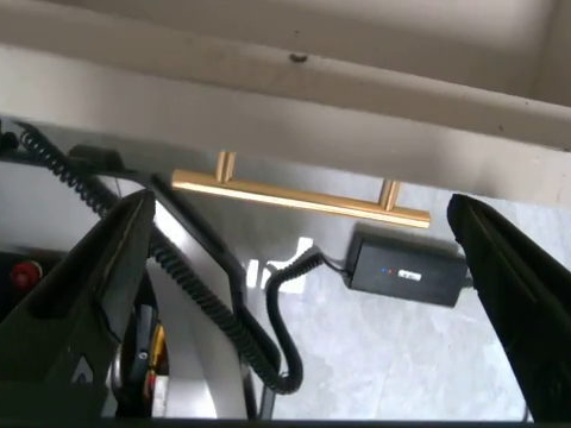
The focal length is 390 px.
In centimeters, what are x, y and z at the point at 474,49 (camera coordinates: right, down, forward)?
(13.2, -11.6, 27.3)

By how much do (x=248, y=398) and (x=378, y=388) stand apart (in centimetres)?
37.2

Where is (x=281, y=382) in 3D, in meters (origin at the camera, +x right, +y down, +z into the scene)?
(-0.006, 0.209, 0.481)

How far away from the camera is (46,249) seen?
0.410 m

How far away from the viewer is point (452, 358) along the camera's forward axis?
76.9cm

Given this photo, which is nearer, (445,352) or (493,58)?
(493,58)

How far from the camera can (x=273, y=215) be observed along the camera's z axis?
65.8cm

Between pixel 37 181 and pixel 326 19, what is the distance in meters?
0.323

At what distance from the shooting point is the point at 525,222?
0.719 metres

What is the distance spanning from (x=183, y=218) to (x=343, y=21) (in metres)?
0.257

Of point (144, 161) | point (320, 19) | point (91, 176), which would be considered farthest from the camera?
point (144, 161)

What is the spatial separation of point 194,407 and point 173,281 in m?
0.167

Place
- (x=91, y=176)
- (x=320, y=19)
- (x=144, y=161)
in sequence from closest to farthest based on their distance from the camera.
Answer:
(x=320, y=19) → (x=91, y=176) → (x=144, y=161)

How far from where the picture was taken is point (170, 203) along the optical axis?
41.3 cm

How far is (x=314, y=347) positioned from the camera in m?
0.737

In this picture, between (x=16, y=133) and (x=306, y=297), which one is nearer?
(x=16, y=133)

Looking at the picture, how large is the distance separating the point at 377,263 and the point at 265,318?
0.722 feet

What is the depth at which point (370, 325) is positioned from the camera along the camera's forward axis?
0.731m

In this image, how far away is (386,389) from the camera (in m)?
0.785

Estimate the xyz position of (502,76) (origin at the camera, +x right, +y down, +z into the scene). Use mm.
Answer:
(154, -98, 278)

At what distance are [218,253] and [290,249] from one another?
25.1 centimetres

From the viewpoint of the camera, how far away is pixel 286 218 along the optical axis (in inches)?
26.05
